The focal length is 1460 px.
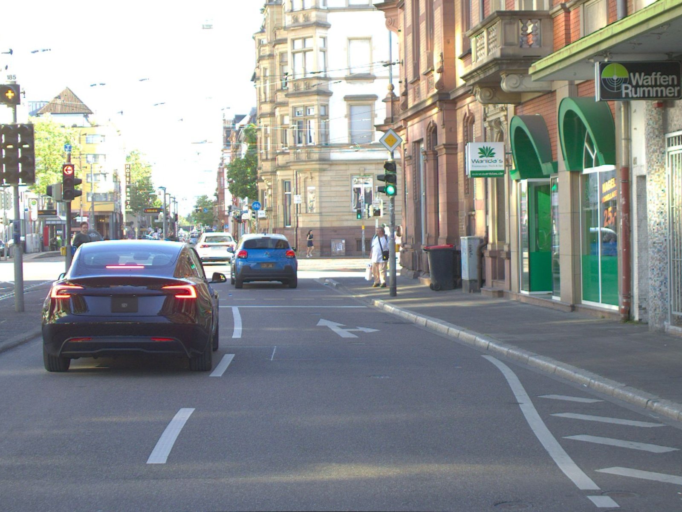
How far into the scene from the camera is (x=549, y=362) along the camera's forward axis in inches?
667

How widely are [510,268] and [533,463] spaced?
73.6 feet

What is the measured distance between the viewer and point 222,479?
915 centimetres

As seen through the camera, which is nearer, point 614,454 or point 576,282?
point 614,454

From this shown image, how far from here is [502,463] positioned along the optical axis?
981cm

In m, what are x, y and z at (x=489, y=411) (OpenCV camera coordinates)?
(1.29, 1.34, 12.74)

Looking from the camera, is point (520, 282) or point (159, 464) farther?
point (520, 282)

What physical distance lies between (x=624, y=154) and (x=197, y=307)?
9.74 meters

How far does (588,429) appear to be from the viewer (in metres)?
11.6

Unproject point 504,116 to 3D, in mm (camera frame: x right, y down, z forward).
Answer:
(3566, -3010, 31810)

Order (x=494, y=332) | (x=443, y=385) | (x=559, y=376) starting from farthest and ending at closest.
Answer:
(x=494, y=332), (x=559, y=376), (x=443, y=385)

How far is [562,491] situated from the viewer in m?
8.68

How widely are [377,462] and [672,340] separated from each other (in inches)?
396

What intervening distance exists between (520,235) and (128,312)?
16.6 meters

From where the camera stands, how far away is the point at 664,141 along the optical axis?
19.9 meters

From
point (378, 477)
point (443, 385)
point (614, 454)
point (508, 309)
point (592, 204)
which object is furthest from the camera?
point (508, 309)

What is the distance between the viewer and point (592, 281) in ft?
82.4

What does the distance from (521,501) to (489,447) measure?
85.8 inches

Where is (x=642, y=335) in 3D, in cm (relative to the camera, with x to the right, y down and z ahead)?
(411, 107, 1998)

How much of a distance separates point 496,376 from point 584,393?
1.66 meters

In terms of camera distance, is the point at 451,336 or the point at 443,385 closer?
the point at 443,385

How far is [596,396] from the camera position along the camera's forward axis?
1389 centimetres

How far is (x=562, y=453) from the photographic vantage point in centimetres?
1021
